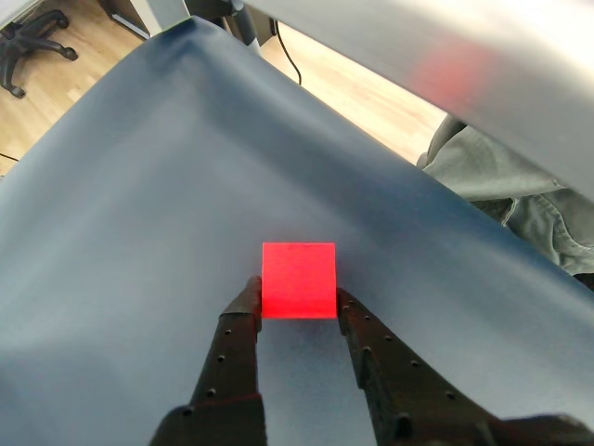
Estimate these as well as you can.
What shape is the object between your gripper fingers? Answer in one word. Cube
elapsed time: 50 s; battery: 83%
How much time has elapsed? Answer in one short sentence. The elapsed time is 50 s.
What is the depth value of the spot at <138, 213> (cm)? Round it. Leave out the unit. 17
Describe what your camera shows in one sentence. A black two-fingered gripper is around a bright red cube above a dark blue-grey surface, with a wooden floor, the base of a wheeled chair and part of a person's clothing visible in the background.
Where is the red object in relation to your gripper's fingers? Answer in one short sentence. The red cube is between the two black gripper fingers.
